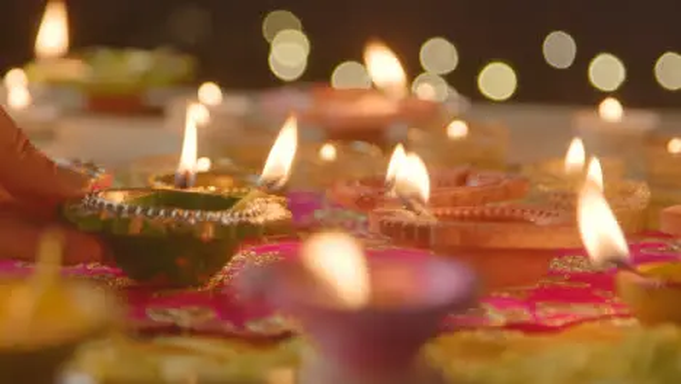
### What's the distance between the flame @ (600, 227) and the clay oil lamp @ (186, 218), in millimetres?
138 mm

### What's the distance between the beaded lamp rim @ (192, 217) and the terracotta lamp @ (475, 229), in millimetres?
92 mm

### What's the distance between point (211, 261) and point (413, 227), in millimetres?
69 mm

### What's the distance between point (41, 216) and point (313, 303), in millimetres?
198 mm

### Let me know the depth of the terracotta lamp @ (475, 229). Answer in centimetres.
56.5 cm

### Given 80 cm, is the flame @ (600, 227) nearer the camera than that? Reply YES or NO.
YES

